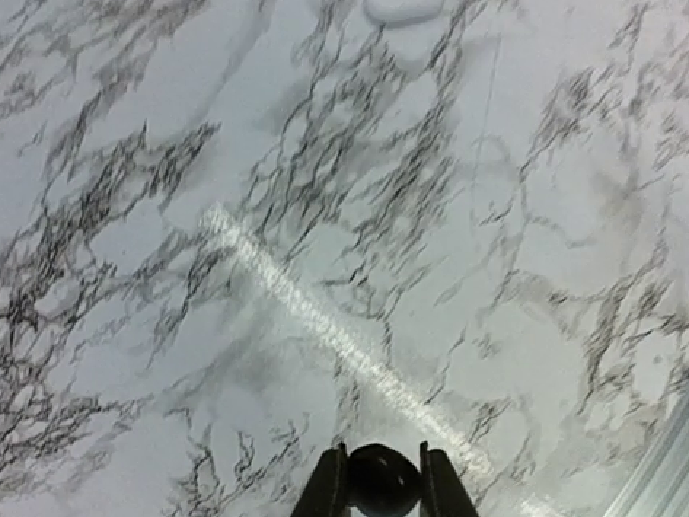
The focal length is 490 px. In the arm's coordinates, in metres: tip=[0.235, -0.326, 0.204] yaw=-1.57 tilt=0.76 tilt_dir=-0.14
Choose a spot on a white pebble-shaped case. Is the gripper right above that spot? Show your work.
White pebble-shaped case: pixel (405, 0)
Where the gripper would land: (384, 471)
Error right in the picture: about 0.047 m
Error up in the picture: about 0.314 m
Picture right, in the arm's axes = (cos(yaw), sin(yaw)) = (cos(-1.57), sin(-1.57)) = (0.001, -1.000)
Picture up, in the arm's axes = (-sin(yaw), cos(yaw)) = (1.000, 0.001)
Move = error right * picture right + error up * picture up = 0.047 * (0.001, -1.000) + 0.314 * (1.000, 0.001) = (0.314, -0.047) m
New position = tip + move = (0.235, -0.326) + (0.314, -0.047) = (0.549, -0.373) m
Length of the move = sqrt(0.314^2 + (-0.047)^2) = 0.317 m
Lined up (within 0.02 m)? 0.317 >= 0.02, so no
